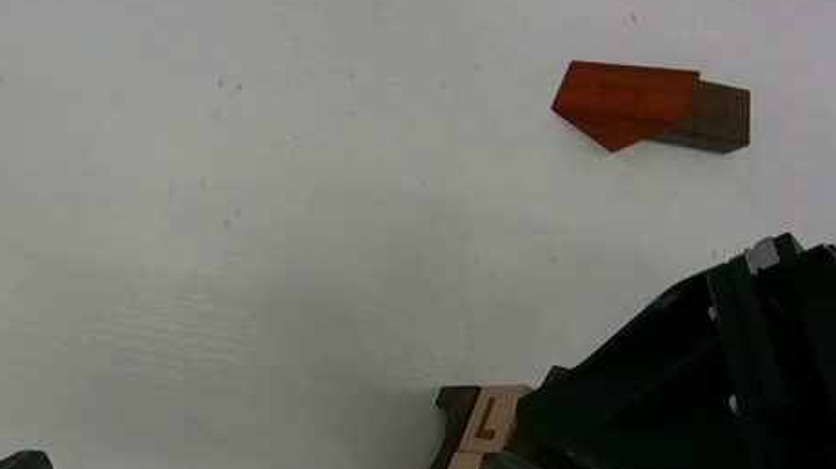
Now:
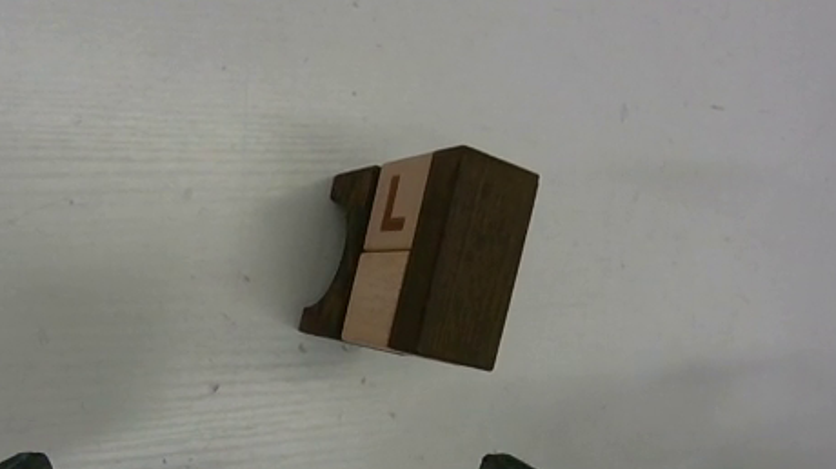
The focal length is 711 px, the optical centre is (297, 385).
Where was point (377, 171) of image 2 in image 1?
[478, 390]
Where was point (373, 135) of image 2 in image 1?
[477, 359]
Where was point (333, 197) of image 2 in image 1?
[438, 403]
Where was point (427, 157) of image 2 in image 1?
[520, 388]
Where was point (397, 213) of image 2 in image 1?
[489, 426]
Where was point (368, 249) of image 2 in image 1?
[461, 450]
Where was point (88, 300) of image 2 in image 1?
[232, 449]
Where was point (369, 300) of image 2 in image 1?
out of view
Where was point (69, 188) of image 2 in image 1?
[238, 362]
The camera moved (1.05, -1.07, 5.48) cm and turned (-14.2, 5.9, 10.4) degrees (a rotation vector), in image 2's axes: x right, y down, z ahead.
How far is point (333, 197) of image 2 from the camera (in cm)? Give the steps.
Match in image 1: (438, 403)
Lens distortion: small
Corrected for the turn = (438, 403) rotated by (14.2, -5.9, -10.4) degrees = (351, 206)
Shift in x = 351 - 333 = 18 px
Pixels from centre = 351 - 297 = 54 px
Depth = (focal length * move right - pixels from centre * move ahead) / shift = (711 * 1.05 - 54 * 5.48) / 18 = (746.55 - 295.92) / 18 = 450.63 / 18 = 25.0 cm
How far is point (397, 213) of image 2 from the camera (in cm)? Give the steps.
Match in image 1: (489, 426)
Lens distortion: small
Corrected for the turn = (489, 426) rotated by (14.2, -5.9, -10.4) degrees = (404, 221)
Shift in y = 221 - 213 = 8 px, too small to triangulate
Depth ≈ 22.0 cm
